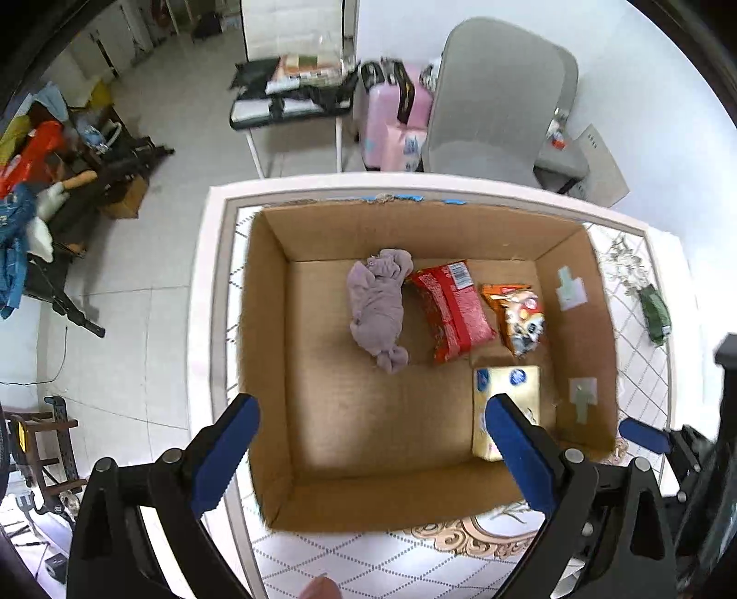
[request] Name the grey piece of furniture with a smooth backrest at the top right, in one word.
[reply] Chair
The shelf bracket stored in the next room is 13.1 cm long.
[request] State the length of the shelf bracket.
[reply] 13.1 cm
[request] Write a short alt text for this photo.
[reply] A cardboard box with a few household items in it sits on a table beneath black and blue gripper fingers.
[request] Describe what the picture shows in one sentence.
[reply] Seen from above, an open cardboard box on a patterned tabletop holds a bundled cloth, two snack packets and a pale yellow box, with chairs and clutter on the floor behind.
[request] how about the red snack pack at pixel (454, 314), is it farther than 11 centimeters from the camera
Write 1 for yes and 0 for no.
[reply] 1
